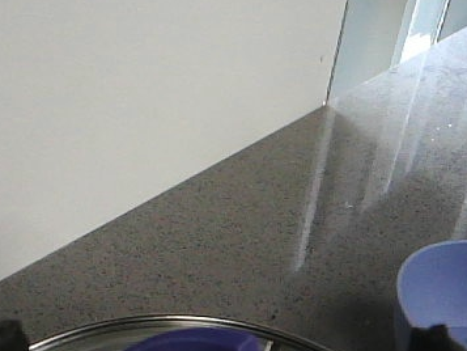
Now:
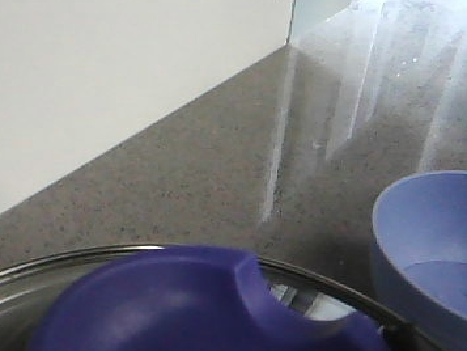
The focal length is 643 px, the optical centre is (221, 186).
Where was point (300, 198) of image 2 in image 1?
[329, 256]
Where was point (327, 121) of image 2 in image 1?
[360, 181]
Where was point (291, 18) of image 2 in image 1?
[330, 81]
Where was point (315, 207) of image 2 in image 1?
[344, 266]
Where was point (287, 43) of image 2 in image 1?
[325, 104]
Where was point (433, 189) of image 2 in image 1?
[458, 257]
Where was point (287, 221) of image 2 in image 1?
[315, 278]
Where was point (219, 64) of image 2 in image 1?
[258, 122]
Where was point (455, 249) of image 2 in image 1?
out of view
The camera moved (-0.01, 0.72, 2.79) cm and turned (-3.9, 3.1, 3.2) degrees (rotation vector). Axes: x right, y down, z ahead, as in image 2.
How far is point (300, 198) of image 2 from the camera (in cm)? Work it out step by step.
In image 1: (329, 256)
Lens distortion: small
With the camera's turn undone = (329, 256) rotated by (3.9, -3.1, -3.2) degrees = (296, 207)
Shift in y = 207 - 198 = 9 px, too small to triangulate
Depth ≈ 49.7 cm
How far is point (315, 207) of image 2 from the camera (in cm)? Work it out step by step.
In image 1: (344, 266)
Lens distortion: small
With the camera's turn undone = (344, 266) rotated by (3.9, -3.1, -3.2) degrees = (311, 215)
Shift in y = 215 - 207 = 8 px, too small to triangulate
Depth ≈ 48.9 cm
